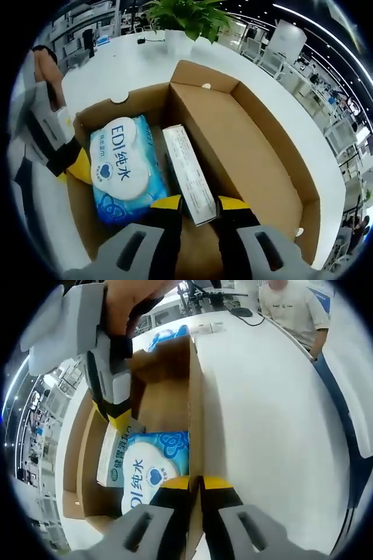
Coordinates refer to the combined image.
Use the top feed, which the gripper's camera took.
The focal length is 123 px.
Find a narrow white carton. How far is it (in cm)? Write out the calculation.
Pixel: (188, 172)
Edges: (177, 179), (201, 169)
Size in the image = sqrt((201 - 177)**2 + (179 - 169)**2) = 26 px
True size ~ 2.7 cm
Depth = focal length * true size / size in the image = 123 * 2.7 / 26 = 12.8 cm
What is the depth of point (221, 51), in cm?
66.8
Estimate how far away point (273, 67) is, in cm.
174.5
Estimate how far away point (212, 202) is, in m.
0.11
